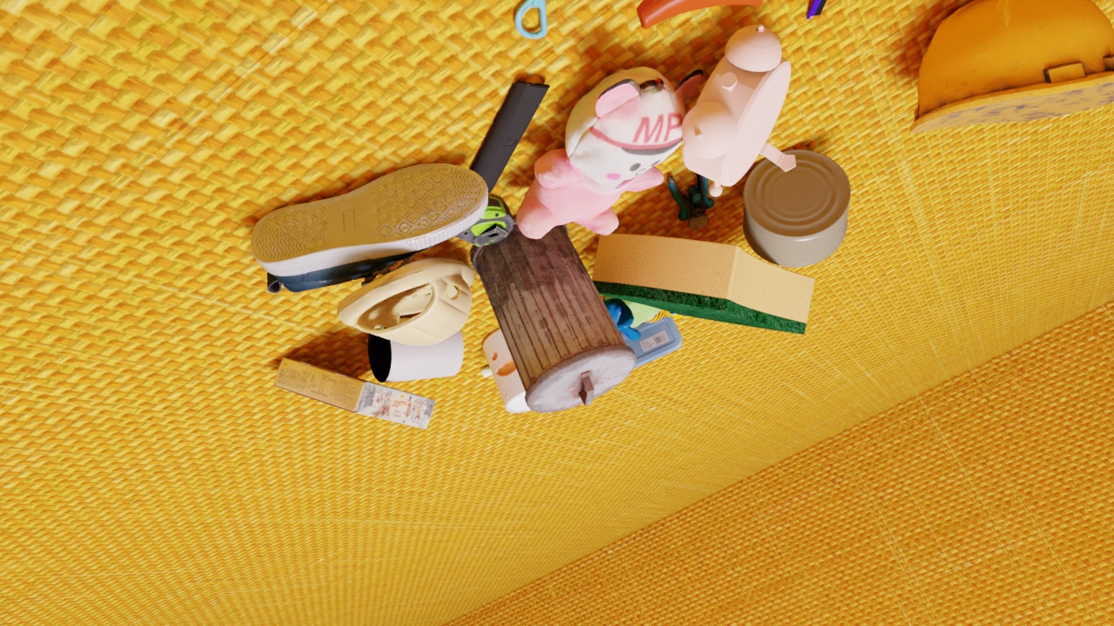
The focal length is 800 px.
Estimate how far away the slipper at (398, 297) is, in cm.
84.0
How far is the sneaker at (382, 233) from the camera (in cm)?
77.7
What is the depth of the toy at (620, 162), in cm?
78.9
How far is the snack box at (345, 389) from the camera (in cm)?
101.4
